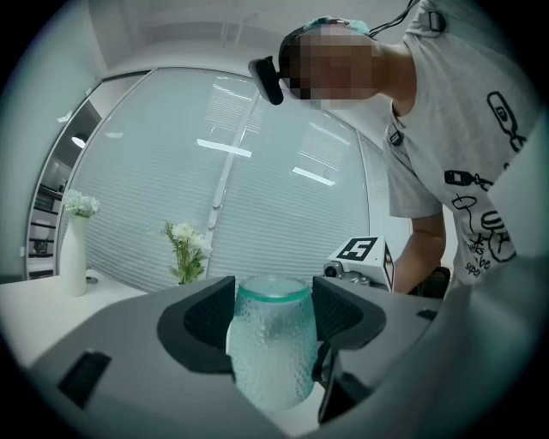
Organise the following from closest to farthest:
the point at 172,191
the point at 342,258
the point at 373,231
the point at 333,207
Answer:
1. the point at 342,258
2. the point at 172,191
3. the point at 333,207
4. the point at 373,231

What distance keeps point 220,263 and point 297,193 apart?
0.55 meters

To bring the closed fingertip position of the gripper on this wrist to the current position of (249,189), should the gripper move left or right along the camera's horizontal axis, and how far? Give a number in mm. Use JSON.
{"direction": "left", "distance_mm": 134}

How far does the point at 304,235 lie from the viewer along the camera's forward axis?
0.71 m

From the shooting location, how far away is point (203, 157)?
569 millimetres

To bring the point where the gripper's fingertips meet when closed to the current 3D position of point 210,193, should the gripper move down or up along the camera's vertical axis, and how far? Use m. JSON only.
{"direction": "up", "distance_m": 0.166}

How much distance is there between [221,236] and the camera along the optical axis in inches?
21.85

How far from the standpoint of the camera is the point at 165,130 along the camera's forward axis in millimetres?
506

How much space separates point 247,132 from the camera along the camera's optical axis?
67.7 cm

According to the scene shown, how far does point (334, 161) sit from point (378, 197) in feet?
2.08

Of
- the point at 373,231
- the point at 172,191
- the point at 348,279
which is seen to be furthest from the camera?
the point at 373,231

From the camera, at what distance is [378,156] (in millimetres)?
1257

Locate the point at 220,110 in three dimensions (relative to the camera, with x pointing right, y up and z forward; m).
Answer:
(-0.332, 0.669, 0.634)

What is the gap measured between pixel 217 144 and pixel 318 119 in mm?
888

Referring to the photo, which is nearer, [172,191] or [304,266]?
[172,191]

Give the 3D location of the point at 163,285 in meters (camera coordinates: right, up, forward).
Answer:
(-0.481, -0.298, 0.421)

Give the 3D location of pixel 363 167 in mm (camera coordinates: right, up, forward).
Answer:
(840, 472, 1039)

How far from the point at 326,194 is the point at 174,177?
0.87 metres

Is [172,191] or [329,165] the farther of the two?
[329,165]

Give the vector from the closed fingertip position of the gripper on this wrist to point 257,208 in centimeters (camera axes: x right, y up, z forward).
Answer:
(-9.0, 9.7, 52.5)

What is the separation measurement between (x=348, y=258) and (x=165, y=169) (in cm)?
76.9

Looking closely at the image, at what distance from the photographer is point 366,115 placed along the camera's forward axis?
4.674 feet

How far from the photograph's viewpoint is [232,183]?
0.61m

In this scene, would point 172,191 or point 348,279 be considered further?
point 172,191

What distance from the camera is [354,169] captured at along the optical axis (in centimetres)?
98.0

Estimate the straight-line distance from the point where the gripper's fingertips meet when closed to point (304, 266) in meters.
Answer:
0.62

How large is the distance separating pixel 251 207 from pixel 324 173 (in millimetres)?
564
